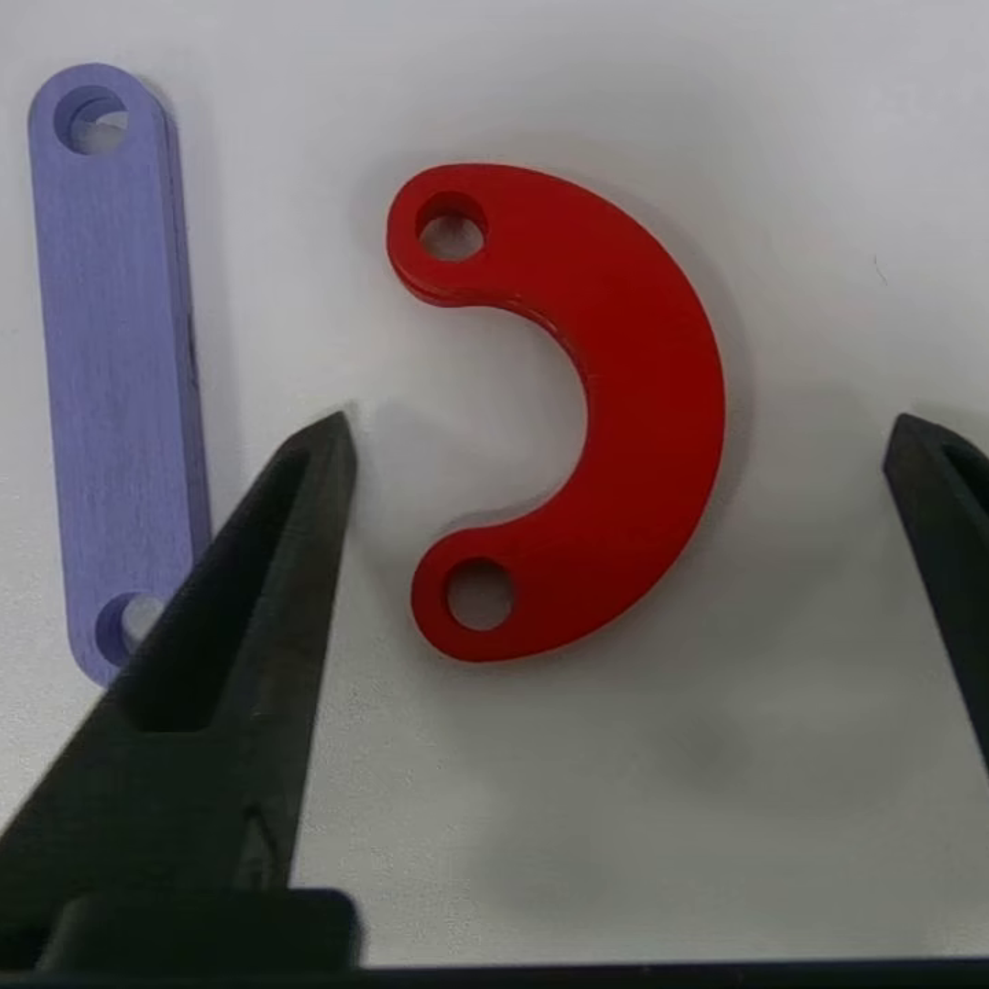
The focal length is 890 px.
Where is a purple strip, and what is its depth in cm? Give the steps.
Position in the image: (120, 359)
Endpoints: (97, 63), (140, 594)
Size in the image = sqrt((140 - 97)^2 + (594 - 63)^2) = 533 px
Real size ≈ 7.4 cm
Depth = focal length * real size / size in the image = 890 * 7.4 / 533 = 12.4 cm
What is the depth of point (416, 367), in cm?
12.9
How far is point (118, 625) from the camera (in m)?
0.12
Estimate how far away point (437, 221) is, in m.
0.13
